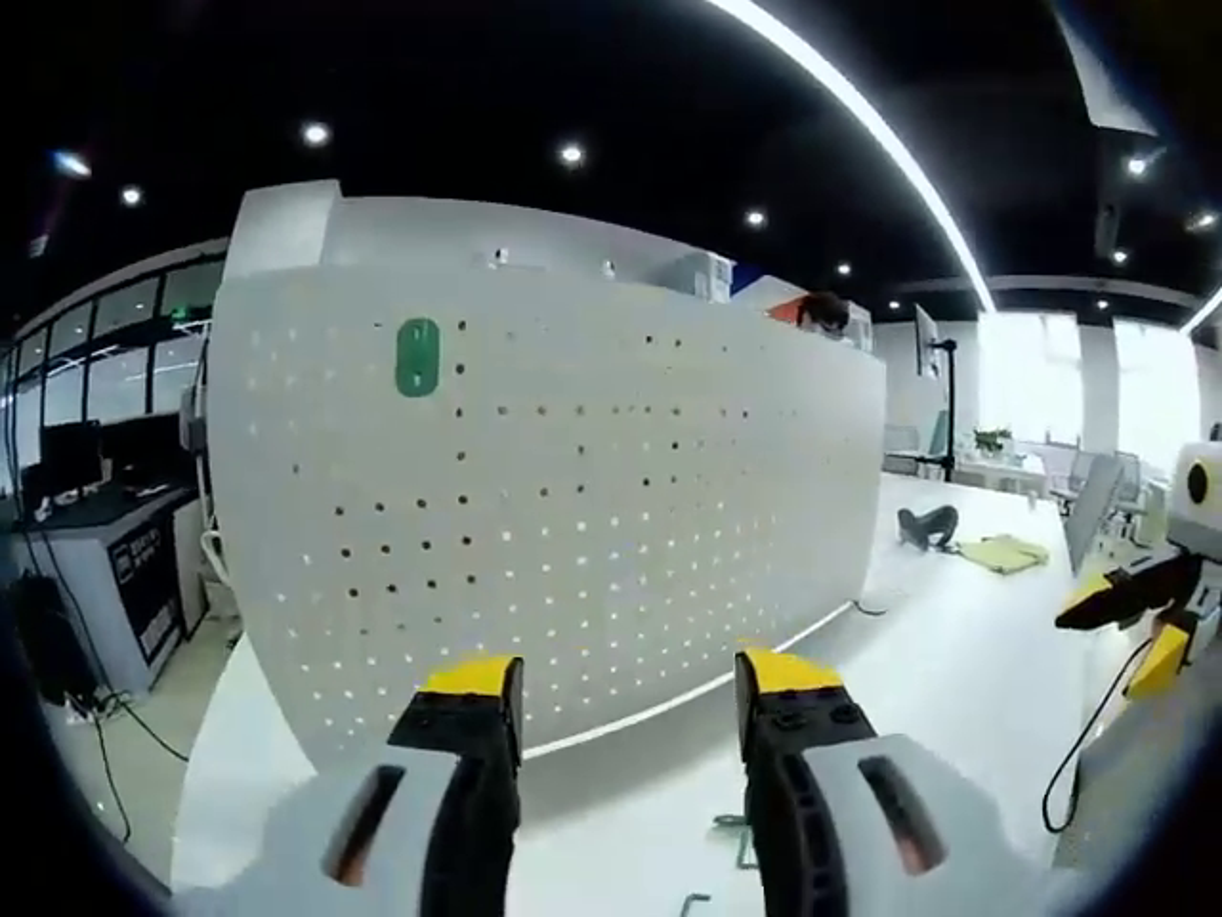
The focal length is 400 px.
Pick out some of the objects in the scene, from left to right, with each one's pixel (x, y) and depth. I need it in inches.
- white pegboard: [613, 488], 11.0 in
- black computer monitor: [928, 363], 63.3 in

